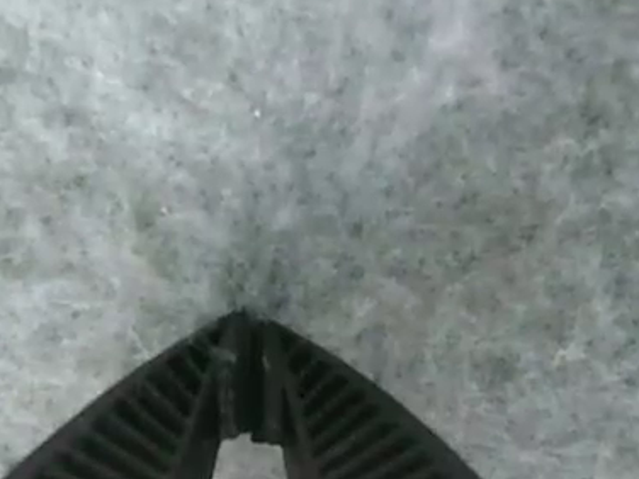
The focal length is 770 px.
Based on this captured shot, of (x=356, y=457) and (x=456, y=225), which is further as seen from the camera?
(x=456, y=225)

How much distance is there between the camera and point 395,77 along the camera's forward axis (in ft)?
0.360

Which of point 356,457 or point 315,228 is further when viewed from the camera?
point 315,228

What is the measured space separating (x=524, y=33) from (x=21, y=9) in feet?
0.229

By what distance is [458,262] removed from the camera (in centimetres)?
11.9

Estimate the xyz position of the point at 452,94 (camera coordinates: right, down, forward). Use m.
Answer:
(0.019, -0.021, 0.111)

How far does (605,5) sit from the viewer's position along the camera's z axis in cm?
11.0

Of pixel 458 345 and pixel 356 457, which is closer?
pixel 356 457

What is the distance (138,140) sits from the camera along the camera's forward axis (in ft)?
0.355

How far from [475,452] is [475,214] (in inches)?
1.58

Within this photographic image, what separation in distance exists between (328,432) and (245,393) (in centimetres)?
1.8

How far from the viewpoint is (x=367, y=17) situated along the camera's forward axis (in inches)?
4.22

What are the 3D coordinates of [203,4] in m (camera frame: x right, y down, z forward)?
(-0.016, -0.032, 0.104)

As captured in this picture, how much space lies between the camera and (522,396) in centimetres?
12.6

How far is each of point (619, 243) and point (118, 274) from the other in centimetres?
7.6

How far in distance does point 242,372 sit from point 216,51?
45 millimetres

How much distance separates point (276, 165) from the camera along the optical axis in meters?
0.111

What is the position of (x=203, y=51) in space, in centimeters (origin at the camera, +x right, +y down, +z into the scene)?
(-1.6, -2.6, 10.6)

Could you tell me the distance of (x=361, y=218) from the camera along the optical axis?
0.115 meters

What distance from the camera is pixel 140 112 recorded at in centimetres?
10.7

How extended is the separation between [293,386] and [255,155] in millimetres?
33
